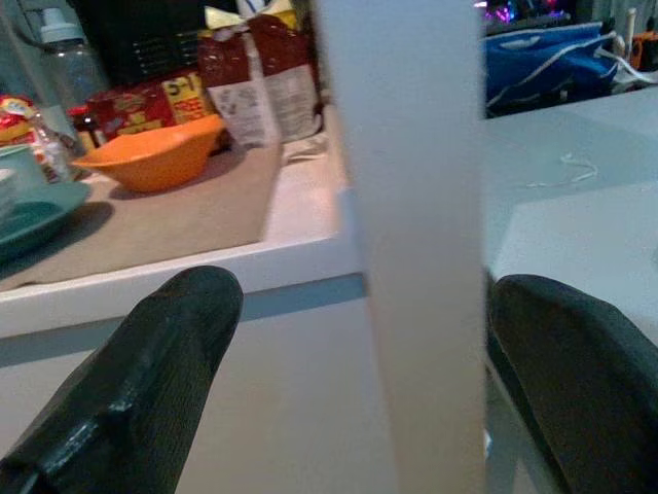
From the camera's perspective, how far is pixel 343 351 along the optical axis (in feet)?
1.146

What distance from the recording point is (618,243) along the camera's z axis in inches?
14.43

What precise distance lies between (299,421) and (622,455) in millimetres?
355

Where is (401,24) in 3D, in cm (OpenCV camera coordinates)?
(3.9, -12.6, 23.8)

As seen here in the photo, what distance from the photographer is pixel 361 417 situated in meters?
0.386

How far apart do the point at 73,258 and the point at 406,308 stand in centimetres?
27.5

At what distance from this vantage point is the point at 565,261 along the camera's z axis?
1.166ft

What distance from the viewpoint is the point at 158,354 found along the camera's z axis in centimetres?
6.4

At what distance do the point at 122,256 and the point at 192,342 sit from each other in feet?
0.948

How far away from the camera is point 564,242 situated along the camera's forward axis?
0.383 metres

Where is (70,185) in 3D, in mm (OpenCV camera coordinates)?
(-299, -69, 475)

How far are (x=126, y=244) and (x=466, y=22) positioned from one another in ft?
0.986

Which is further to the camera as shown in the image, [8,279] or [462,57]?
[8,279]

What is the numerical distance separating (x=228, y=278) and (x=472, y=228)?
0.239 metres

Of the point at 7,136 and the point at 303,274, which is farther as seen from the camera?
the point at 7,136

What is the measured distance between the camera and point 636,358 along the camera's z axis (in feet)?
0.205

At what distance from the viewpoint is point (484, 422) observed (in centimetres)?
39.7

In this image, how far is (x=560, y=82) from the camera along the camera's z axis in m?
0.842

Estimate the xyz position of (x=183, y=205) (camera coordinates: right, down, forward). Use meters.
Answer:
(-0.150, -0.041, 0.421)

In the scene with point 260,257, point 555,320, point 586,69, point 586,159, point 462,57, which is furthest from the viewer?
point 586,69

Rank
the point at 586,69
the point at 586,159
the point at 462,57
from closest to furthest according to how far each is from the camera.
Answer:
the point at 462,57 → the point at 586,159 → the point at 586,69

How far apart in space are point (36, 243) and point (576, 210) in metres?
0.526

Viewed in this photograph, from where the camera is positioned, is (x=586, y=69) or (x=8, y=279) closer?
(x=8, y=279)
